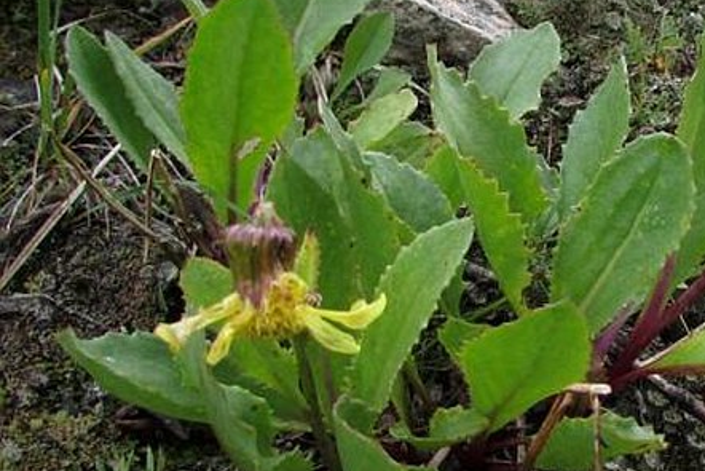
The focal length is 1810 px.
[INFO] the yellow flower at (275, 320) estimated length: 2 inches
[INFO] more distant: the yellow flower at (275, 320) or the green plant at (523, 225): the green plant
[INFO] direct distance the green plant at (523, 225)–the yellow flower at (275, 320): 4 inches
